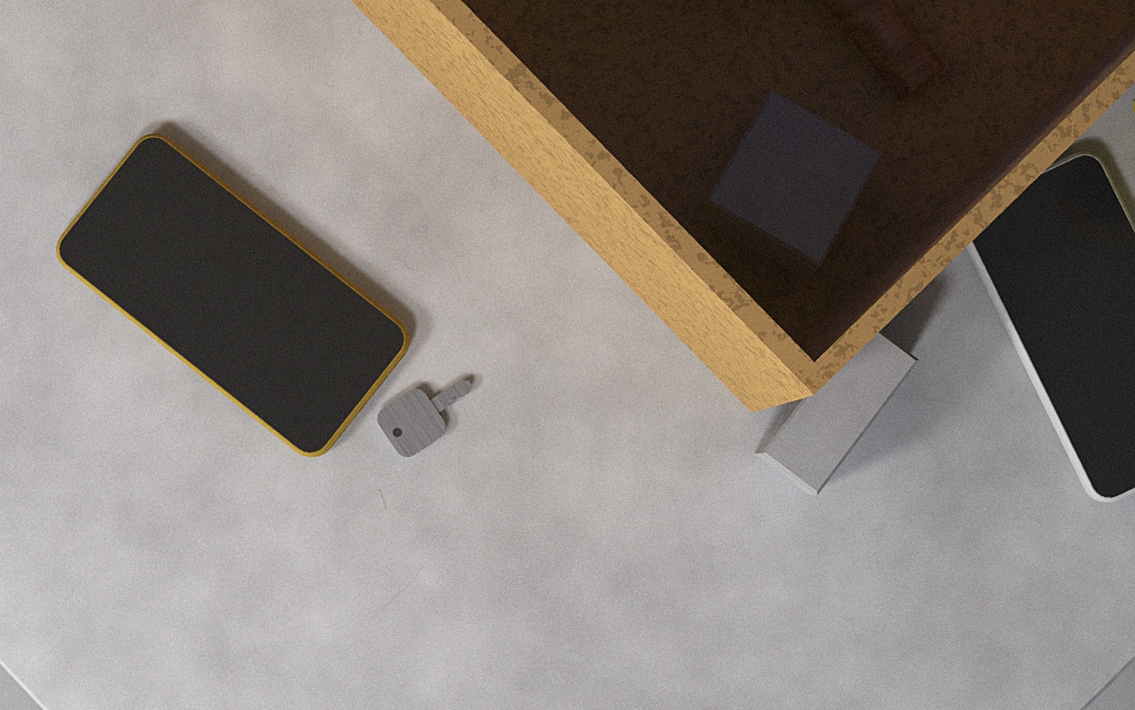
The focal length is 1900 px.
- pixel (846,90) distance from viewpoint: 32 inches
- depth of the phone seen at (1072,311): 32 inches
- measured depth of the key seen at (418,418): 32 inches
